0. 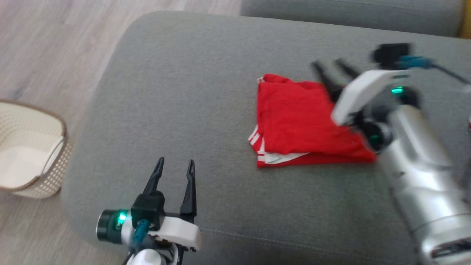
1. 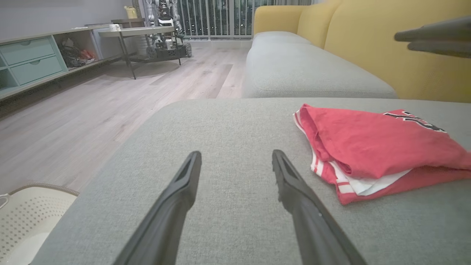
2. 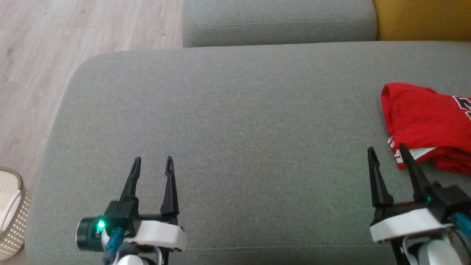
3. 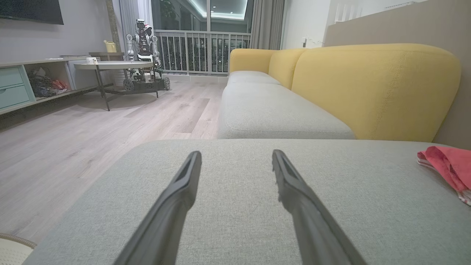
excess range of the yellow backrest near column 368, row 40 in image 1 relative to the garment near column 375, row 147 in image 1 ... 0.63 metres
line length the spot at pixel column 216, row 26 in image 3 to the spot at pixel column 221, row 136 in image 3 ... 3.42 metres
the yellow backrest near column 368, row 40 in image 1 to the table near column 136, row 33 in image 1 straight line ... 1.94 metres
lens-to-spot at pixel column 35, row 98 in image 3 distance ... 1.55 metres
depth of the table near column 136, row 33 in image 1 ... 1.76 metres
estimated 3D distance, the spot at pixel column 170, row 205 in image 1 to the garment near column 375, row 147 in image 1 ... 0.27 metres
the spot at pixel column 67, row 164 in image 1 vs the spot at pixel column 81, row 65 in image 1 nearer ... the spot at pixel column 67, row 164 in image 1
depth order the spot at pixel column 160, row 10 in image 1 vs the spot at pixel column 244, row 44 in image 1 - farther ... the spot at pixel column 244, row 44 in image 1
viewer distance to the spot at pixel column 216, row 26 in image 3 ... 3.49 metres
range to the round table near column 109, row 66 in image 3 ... 1.74 metres
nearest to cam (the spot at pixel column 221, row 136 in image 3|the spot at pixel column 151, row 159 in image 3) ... the spot at pixel column 151, row 159 in image 3
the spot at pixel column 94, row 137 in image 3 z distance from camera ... 1.28 metres
